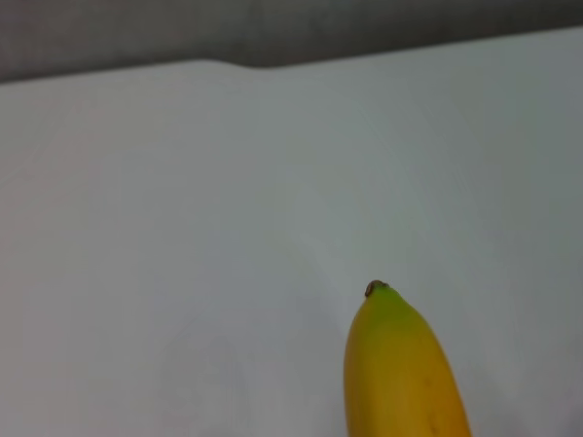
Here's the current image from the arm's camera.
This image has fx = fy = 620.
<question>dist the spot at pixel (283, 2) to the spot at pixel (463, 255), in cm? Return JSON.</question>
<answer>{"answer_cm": 23.6}</answer>
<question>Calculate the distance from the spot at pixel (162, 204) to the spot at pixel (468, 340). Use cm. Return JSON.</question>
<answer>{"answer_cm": 19.8}</answer>
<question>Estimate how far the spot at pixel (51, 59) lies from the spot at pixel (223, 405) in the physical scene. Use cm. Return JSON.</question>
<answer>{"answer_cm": 30.7}</answer>
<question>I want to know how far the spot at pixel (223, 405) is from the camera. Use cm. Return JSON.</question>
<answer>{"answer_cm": 30.5}</answer>
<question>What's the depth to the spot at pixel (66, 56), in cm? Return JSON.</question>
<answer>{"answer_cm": 47.2}</answer>
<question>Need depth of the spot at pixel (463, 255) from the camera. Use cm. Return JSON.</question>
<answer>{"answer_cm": 37.0}</answer>
